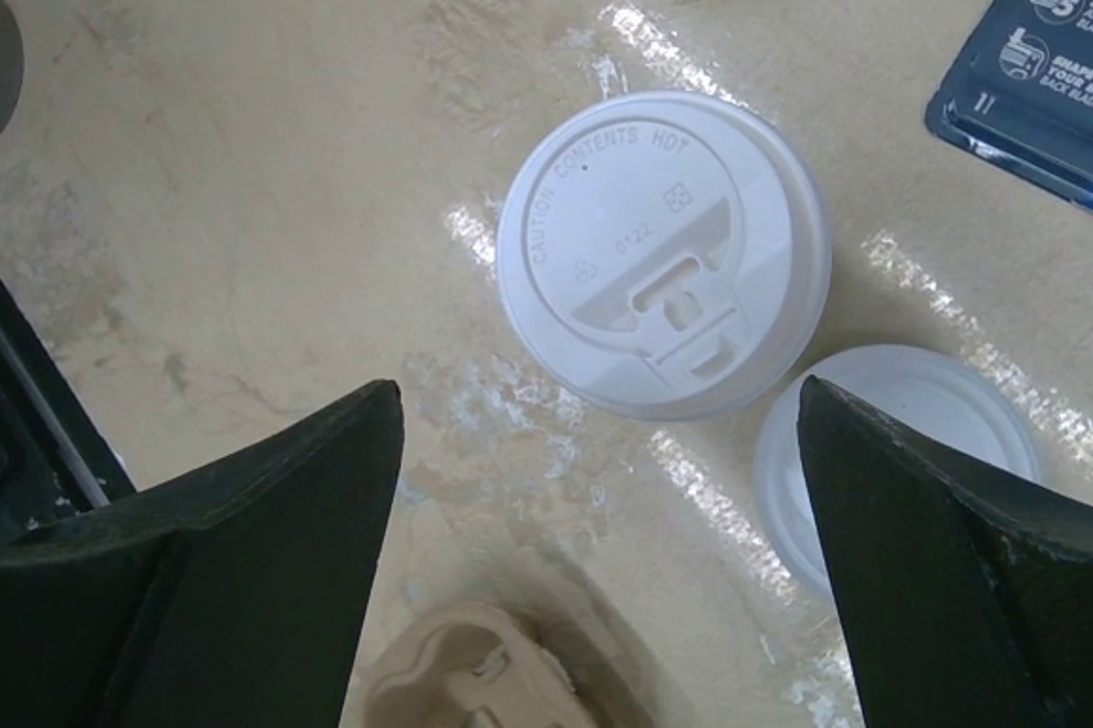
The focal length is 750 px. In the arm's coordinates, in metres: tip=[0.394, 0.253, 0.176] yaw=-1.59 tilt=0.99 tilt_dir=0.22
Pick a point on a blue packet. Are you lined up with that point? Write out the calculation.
Blue packet: at (1067, 91)
Spot straight below the gripper: (652, 388)
Gap right in the picture ≈ 0.118 m
Gap up in the picture ≈ 0.101 m
Picture right, in the arm's axes = (cos(yaw), sin(yaw)) = (cos(-1.59), sin(-1.59)) = (-0.019, -1.000)
Picture up, in the arm's axes = (-sin(yaw), cos(yaw)) = (1.000, -0.019)
Move = gap right × picture right + gap up × picture up = 0.118 × (-0.019, -1.000) + 0.101 × (1.000, -0.019) = (0.099, -0.120) m
Goal = tip + move = (0.394, 0.253) + (0.099, -0.120) = (0.493, 0.133) m
Length of the move = √(0.099² + (-0.120)²) = 0.156 m
Lined up (within 0.02 m)? 0.156 ≥ 0.02, so no
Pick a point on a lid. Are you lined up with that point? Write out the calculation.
Lid: at (662, 237)
Spot straight below the gripper: (652, 388)
Gap right in the picture ≈ 0.002 m
Gap up in the picture ≈ 0.038 m
Picture right, in the arm's axes = (cos(yaw), sin(yaw)) = (cos(-1.59), sin(-1.59)) = (-0.019, -1.000)
Picture up, in the arm's axes = (-sin(yaw), cos(yaw)) = (1.000, -0.019)
Move = gap right × picture right + gap up × picture up = 0.002 × (-0.019, -1.000) + 0.038 × (1.000, -0.019) = (0.038, -0.003) m
Goal = tip + move = (0.394, 0.253) + (0.038, -0.003) = (0.432, 0.250) m
Length of the move = √(0.038² + (-0.003)²) = 0.038 m
Lined up (within 0.02 m)? 0.038 ≥ 0.02, so no
